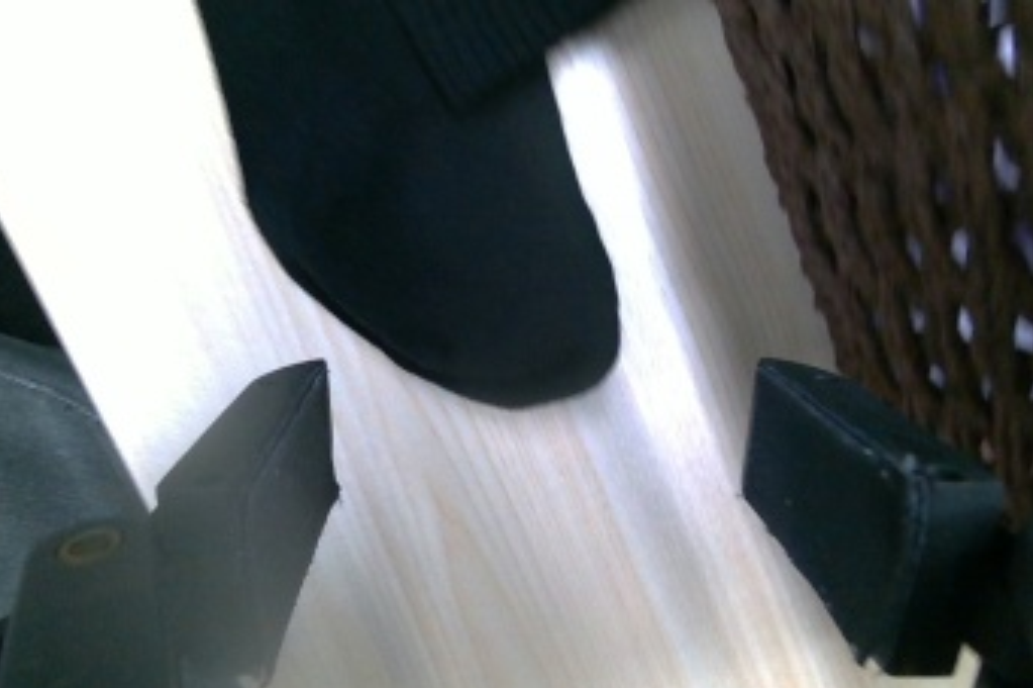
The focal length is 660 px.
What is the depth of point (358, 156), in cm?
15.1
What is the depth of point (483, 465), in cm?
16.5
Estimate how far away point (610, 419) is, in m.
0.162
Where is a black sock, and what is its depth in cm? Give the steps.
Location: (422, 210)
Edge pixels: (254, 213), (576, 182)
Apparent span = √((576 − 254)² + (213 − 182)²) = 323 px
Physical span ≈ 7.6 cm
Depth = focal length × physical span ÷ apparent span = 660 × 7.6 ÷ 323 = 15.5 cm
